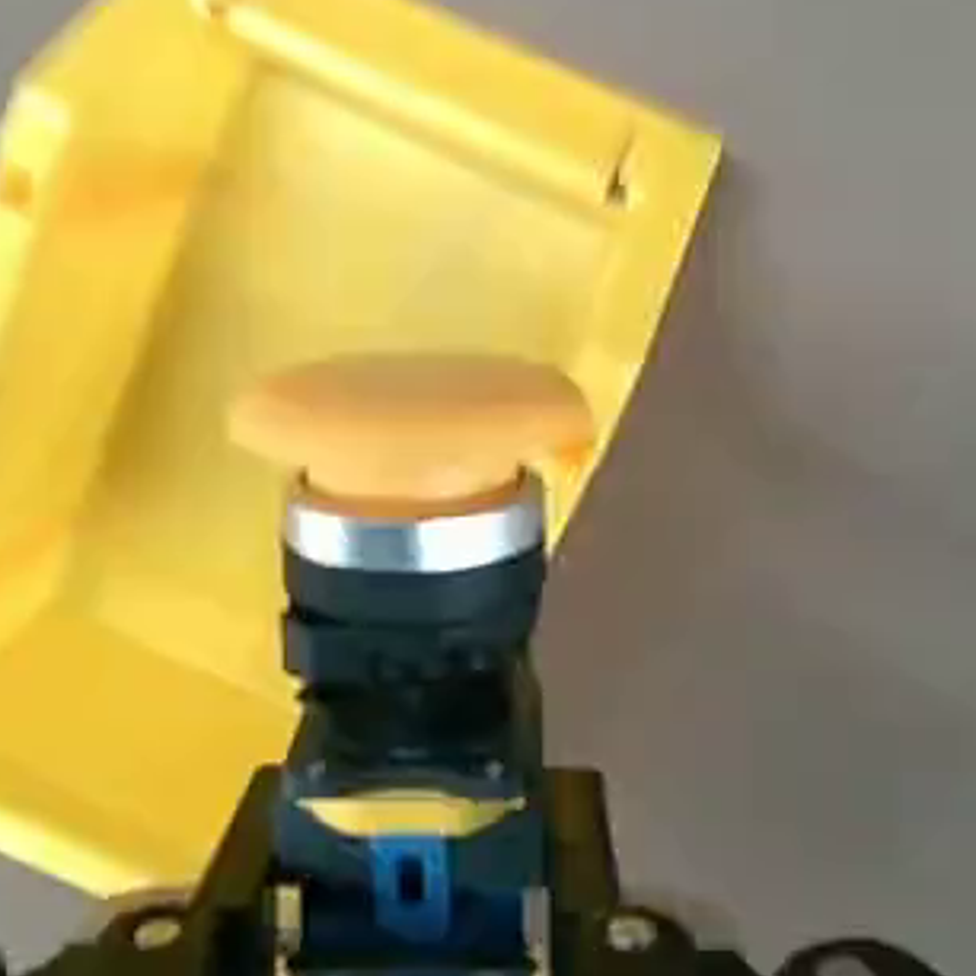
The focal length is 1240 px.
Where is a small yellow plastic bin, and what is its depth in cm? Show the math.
Location: (259, 167)
Opposite edges: (42, 870), (427, 8)
Size in pixels = sqrt((427 - 42)^2 + (870 - 8)^2) = 944 px
True size ≈ 18.7 cm
Distance from the camera = focal length * true size / size in pixels = 1240 * 18.7 / 944 = 24.6 cm
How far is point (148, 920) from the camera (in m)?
0.110
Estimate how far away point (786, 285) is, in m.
0.260
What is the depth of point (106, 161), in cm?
21.9
